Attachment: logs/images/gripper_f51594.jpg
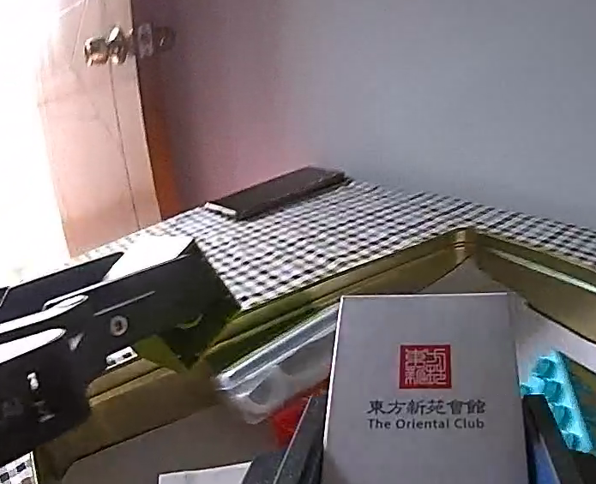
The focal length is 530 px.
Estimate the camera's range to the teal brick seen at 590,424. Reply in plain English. Its depth is about 15.4 cm.
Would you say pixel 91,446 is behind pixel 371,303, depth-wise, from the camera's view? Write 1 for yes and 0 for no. 1
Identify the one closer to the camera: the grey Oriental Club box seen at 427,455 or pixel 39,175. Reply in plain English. I'd say the grey Oriental Club box seen at 427,455.
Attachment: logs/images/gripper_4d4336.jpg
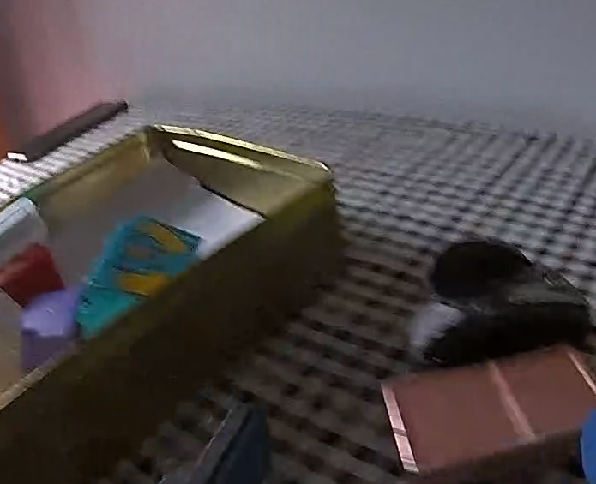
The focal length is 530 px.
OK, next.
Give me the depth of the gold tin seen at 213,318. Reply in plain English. 20.2 cm from the camera.
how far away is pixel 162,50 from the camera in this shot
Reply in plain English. Roughly 60.6 cm from the viewpoint.
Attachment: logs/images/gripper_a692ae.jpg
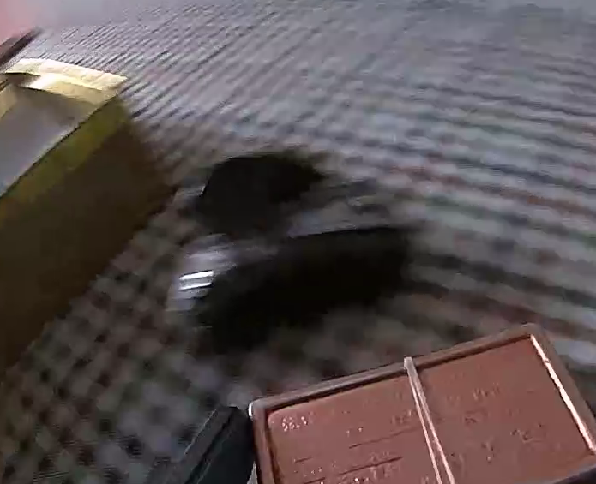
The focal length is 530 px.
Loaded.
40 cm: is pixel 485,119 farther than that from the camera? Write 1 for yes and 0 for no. 0
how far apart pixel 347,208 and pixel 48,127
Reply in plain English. About 23.2 cm apart.
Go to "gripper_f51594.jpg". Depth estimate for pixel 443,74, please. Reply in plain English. Close to 52.0 cm.
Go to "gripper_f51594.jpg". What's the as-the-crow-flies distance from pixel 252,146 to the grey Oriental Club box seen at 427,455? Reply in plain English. That's roughly 76.8 cm.
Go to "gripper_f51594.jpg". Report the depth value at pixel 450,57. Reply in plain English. It's 50.5 cm away.
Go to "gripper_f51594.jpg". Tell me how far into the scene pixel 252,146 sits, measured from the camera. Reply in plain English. The depth is 82.7 cm.
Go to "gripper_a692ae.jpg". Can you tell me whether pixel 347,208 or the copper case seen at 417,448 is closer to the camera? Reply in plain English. The copper case seen at 417,448 is in front.
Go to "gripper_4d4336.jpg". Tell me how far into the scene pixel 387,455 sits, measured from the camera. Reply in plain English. 16.7 cm, roughly.
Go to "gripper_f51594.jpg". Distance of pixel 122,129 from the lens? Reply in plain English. Estimated at 91.7 cm.
